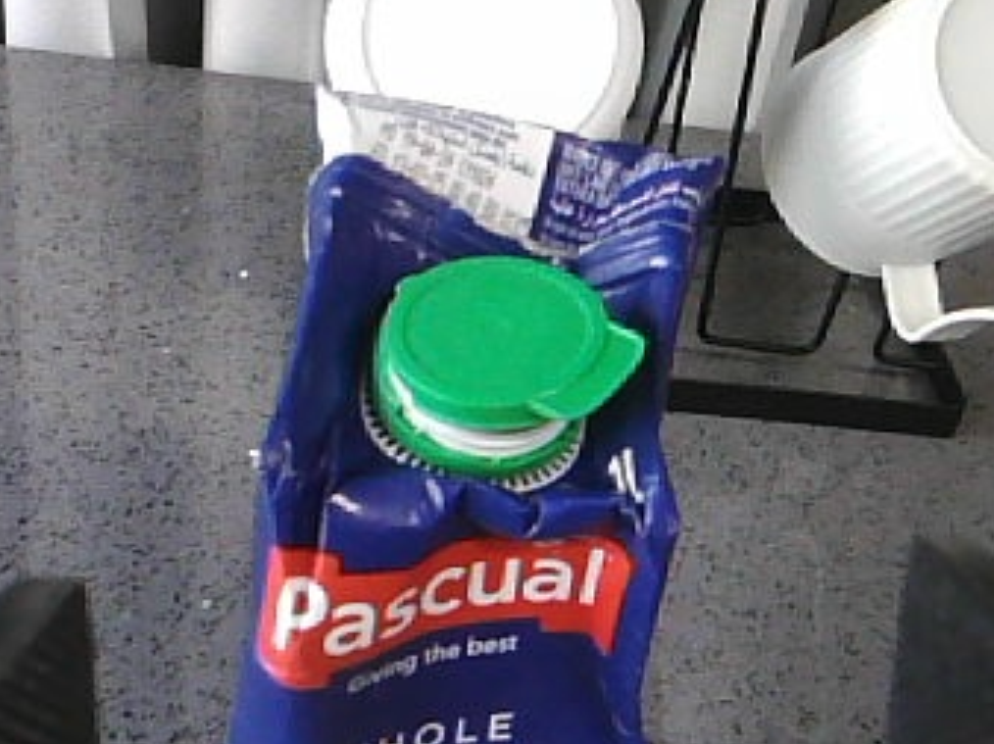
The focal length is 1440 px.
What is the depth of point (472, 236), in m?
0.210
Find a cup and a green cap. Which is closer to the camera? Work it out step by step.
Cup: at (986, 101), depth ≈ 39.2 cm
Green cap: at (495, 348), depth ≈ 18.8 cm
Compare the depths: 18.8 < 39.2
Closer to the camera: green cap
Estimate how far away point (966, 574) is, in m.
0.100
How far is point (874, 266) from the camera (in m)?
0.464
